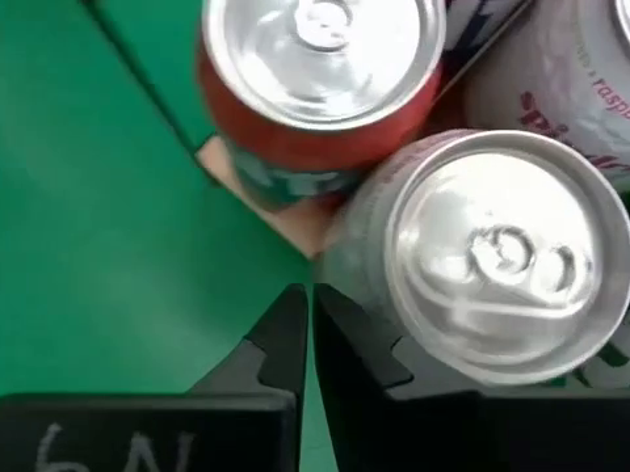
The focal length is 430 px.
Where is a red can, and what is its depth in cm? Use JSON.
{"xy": [316, 91], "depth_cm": 9.6}
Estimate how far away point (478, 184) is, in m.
0.10
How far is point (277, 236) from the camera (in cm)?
25.9
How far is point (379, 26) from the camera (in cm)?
9.7
